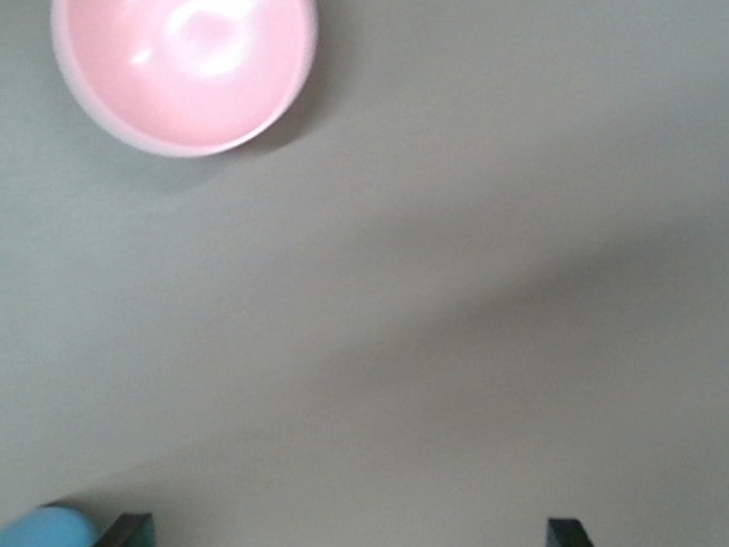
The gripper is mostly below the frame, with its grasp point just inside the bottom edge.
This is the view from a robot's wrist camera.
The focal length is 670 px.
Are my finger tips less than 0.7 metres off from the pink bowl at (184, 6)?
Yes
